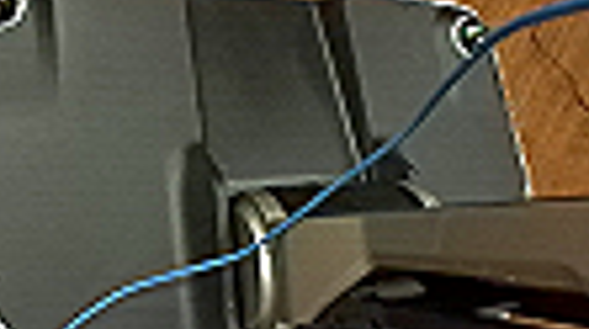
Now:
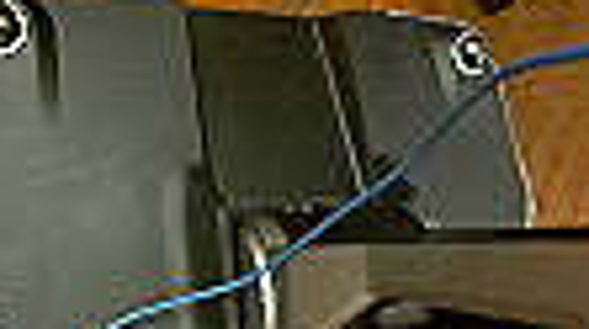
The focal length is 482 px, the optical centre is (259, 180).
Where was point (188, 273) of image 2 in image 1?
[185, 248]
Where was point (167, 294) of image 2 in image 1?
[162, 268]
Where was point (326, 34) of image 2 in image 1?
[326, 19]
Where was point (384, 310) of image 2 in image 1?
[382, 281]
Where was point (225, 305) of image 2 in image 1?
[222, 278]
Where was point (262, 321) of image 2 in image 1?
[258, 293]
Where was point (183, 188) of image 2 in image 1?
[182, 166]
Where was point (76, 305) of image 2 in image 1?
[75, 279]
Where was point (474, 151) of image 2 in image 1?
[473, 135]
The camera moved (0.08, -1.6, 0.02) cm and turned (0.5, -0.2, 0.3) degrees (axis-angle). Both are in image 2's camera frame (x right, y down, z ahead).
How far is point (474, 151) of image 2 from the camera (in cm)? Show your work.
Same point in image 1: (473, 135)
Lens distortion: small
With the camera's turn undone = (473, 135) rotated by (-0.5, 0.2, -0.3) degrees = (475, 138)
Shift in y = 138 - 151 = -13 px
Pixels from centre = 138 - 180 = -42 px
Depth = (focal length * move down - pixels from centre * move ahead) / shift = (482 * (-1.6) - (-42) * 0.02) / (-13) = (-771.2 - (-0.84)) / (-13) = -770.36 / (-13) = 59.3 cm
